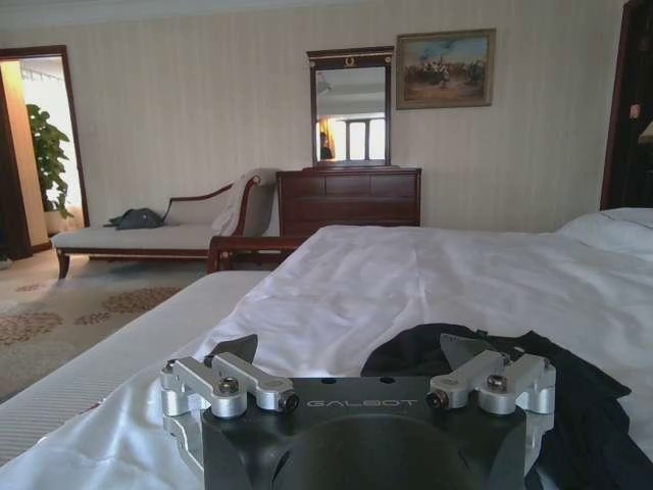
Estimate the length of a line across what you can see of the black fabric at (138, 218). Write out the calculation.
Actual size: about 50.4 cm
Endpoints: (109, 220), (161, 217)
Apparent size = sqrt((161 - 109)^2 + (220 - 217)^2) = 52 px
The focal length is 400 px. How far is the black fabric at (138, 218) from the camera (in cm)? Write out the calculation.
Distance from the camera = focal length * actual size / apparent size = 400 * 50.4 / 52 = 387.7 cm
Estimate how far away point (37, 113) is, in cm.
455.3
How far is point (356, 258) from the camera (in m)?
1.18
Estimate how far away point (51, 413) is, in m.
0.76
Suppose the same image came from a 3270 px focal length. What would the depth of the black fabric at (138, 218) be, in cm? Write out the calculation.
Distance from the camera = focal length * actual size / apparent size = 3270 * 50.4 / 52 = 3169.4 cm
